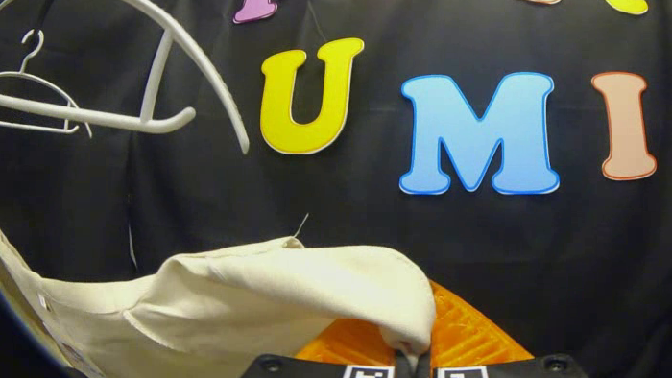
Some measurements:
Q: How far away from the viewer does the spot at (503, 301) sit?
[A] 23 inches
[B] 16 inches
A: [A] 23 inches
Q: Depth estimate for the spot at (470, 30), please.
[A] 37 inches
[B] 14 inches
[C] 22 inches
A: [C] 22 inches
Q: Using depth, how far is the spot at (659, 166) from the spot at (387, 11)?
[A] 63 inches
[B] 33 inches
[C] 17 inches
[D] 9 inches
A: [B] 33 inches
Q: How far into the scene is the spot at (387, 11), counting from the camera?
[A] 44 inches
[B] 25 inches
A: [B] 25 inches
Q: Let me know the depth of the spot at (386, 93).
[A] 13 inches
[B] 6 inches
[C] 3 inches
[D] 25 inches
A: [D] 25 inches
